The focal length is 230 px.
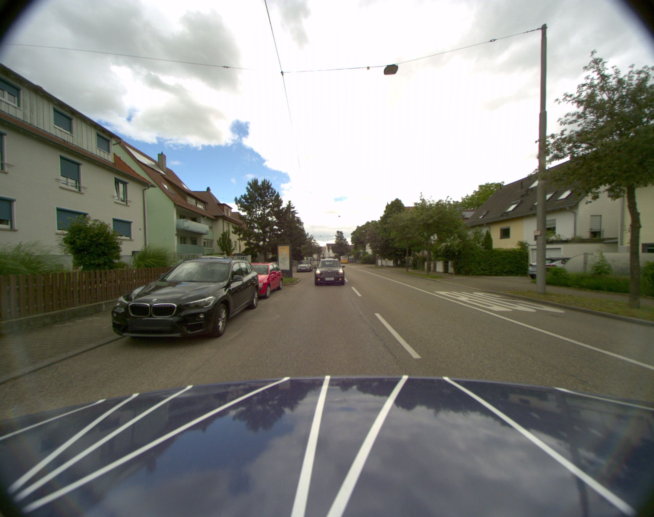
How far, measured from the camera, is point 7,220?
33.6 ft

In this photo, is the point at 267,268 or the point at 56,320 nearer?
the point at 56,320

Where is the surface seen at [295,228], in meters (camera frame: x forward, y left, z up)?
(58.50, 8.39, 8.35)

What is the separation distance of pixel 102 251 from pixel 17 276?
110 inches

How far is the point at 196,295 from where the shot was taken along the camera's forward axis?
458 centimetres

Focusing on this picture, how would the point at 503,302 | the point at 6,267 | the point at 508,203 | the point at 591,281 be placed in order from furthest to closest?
the point at 508,203 → the point at 591,281 → the point at 503,302 → the point at 6,267

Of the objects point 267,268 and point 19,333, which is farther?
point 267,268

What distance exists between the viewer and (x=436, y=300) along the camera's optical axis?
375 inches

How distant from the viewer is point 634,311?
20.6ft

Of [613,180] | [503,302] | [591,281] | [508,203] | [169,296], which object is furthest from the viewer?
[508,203]

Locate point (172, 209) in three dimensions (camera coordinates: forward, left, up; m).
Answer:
(24.49, 16.66, 5.50)

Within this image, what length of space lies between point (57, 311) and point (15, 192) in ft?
34.0

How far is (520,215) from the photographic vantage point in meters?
23.6

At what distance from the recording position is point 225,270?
5.76 metres

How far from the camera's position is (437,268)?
23592 mm

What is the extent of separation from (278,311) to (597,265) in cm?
1374

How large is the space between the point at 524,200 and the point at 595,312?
24.3 metres

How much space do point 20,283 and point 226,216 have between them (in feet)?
106

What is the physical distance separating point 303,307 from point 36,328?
6.21 meters

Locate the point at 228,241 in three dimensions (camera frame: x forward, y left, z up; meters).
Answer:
(34.10, 14.74, 2.90)

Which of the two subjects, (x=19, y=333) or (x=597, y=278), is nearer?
(x=19, y=333)

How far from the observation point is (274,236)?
3146 cm

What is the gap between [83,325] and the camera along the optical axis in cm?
564
